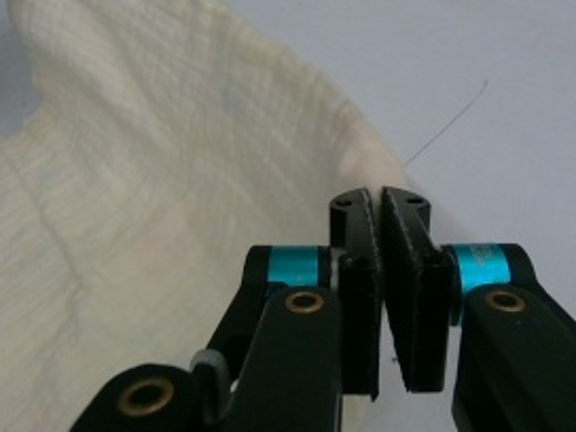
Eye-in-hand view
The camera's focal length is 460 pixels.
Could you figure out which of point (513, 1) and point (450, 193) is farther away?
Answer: point (513, 1)
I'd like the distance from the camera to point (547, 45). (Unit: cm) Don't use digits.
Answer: twenty-three centimetres
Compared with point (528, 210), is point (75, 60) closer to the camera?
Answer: no
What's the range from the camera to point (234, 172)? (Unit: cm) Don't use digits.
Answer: twenty-one centimetres
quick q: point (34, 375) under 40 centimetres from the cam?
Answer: yes
